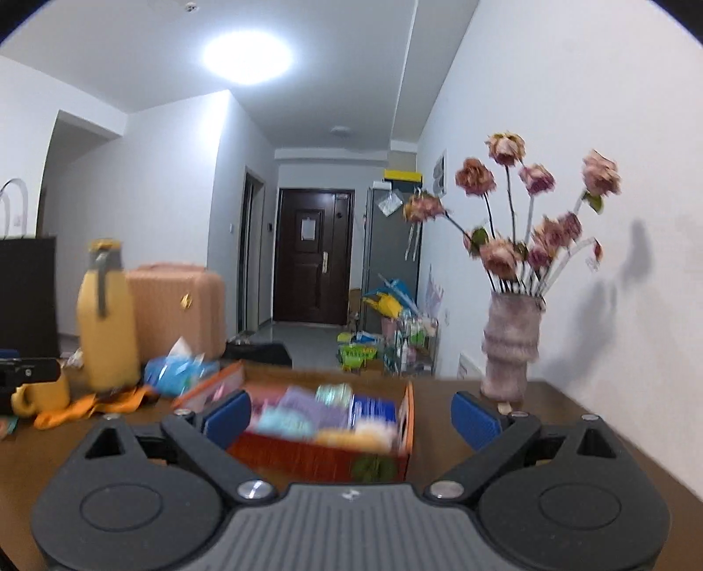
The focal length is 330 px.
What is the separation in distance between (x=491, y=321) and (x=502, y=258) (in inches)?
8.78

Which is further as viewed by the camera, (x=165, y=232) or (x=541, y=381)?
(x=165, y=232)

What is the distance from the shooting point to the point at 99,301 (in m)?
0.487

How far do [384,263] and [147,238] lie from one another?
7.966 ft

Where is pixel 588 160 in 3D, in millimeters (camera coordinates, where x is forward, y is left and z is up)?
(420, -420, 281)

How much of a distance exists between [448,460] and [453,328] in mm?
1542

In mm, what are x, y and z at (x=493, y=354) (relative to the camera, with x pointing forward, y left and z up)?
(672, -309, -81)

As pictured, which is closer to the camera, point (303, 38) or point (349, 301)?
point (303, 38)

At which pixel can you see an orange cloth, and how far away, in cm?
[88,406], 44.9 cm

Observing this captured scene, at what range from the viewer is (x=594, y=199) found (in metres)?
0.454

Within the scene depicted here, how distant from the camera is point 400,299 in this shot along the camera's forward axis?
284.1 centimetres

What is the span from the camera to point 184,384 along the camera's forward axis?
0.561 m

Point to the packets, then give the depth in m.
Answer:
(303, 415), 0.488 m

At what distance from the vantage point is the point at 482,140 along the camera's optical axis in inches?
53.78

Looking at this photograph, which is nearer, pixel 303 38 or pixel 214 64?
pixel 303 38

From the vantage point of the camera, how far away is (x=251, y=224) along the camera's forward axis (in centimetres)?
410.7

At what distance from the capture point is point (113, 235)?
2738 mm

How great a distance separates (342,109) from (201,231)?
202.7 cm

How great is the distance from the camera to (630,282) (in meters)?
0.486
